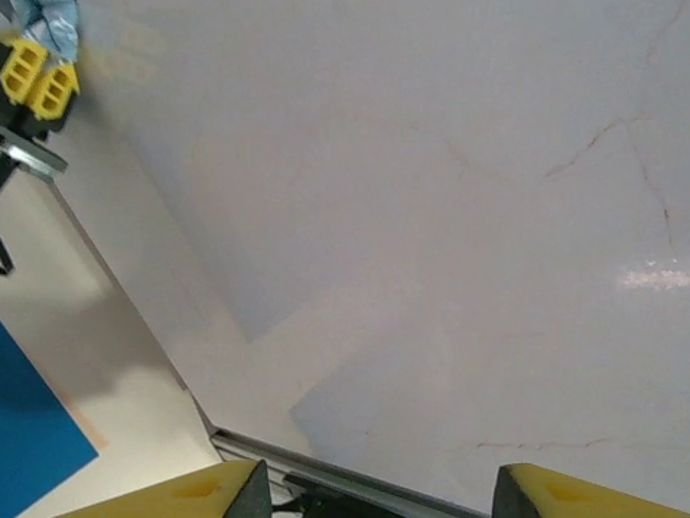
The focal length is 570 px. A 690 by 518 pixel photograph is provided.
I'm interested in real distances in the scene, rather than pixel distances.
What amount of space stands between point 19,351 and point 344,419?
0.467m

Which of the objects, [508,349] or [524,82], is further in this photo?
[508,349]

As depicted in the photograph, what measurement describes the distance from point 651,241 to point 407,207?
4.39 inches

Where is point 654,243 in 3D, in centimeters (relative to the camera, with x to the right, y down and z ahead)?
(10.7, -0.6, 19.0)

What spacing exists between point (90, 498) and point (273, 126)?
2.044 ft

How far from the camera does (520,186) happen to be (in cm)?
21.9

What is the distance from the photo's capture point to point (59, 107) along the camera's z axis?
44.6 cm

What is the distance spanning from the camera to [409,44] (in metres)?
0.224

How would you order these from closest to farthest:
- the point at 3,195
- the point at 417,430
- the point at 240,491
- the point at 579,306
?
1. the point at 240,491
2. the point at 579,306
3. the point at 417,430
4. the point at 3,195

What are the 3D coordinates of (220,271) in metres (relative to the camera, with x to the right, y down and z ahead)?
(-0.101, 0.011, 0.469)

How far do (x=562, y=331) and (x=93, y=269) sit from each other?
0.670 metres

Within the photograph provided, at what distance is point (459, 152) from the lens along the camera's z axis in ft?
0.761

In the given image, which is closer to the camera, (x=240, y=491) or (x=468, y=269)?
(x=240, y=491)

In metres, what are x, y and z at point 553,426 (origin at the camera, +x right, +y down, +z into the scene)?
(0.105, 0.084, 0.275)

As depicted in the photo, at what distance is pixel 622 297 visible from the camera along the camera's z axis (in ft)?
0.688

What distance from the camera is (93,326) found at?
0.750 meters

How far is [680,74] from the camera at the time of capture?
0.160m

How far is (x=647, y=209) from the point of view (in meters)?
0.186

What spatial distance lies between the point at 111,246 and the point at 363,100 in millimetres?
488

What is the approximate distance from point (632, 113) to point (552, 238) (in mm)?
59

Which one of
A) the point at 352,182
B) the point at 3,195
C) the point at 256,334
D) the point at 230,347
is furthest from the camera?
the point at 3,195

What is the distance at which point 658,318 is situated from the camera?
20.3 cm

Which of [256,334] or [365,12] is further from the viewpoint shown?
[256,334]
